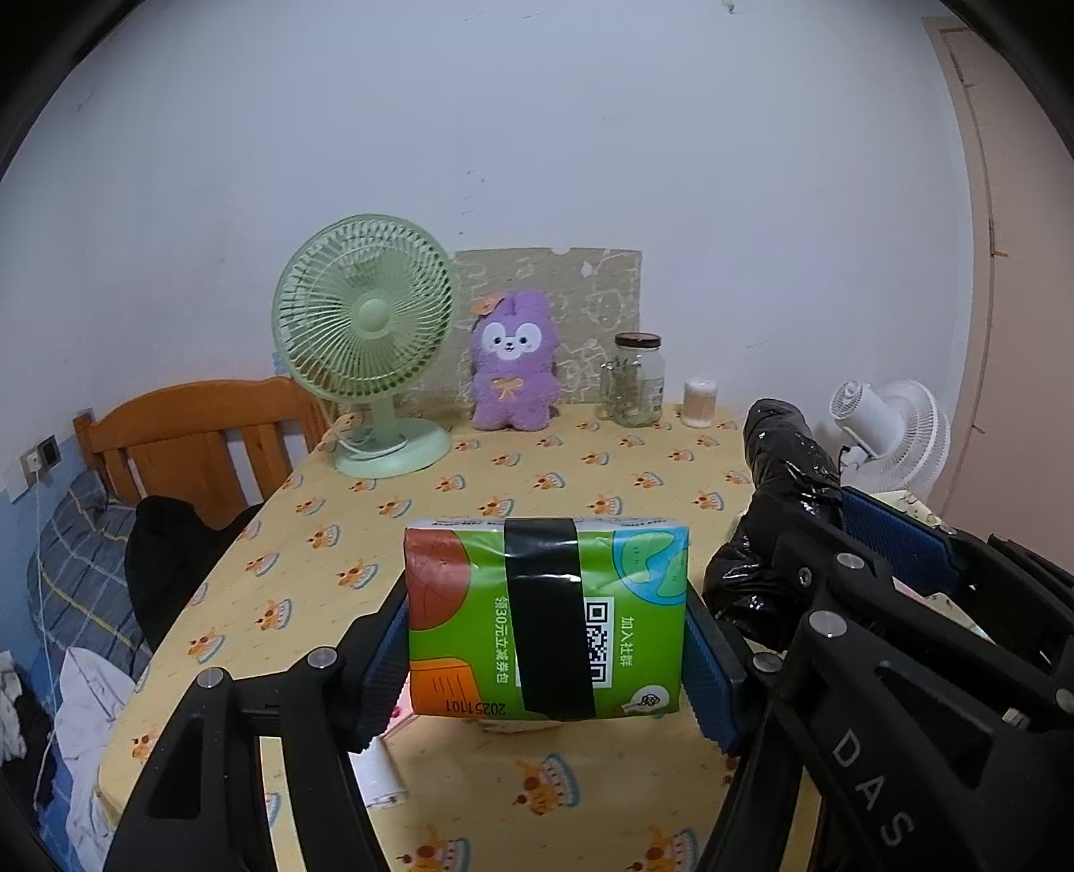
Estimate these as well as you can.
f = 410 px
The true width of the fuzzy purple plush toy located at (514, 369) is 0.12 meters.
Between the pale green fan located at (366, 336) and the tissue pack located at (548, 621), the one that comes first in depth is the tissue pack.
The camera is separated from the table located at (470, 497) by 0.46 meters.
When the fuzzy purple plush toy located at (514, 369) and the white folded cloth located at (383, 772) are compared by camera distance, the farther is the fuzzy purple plush toy.
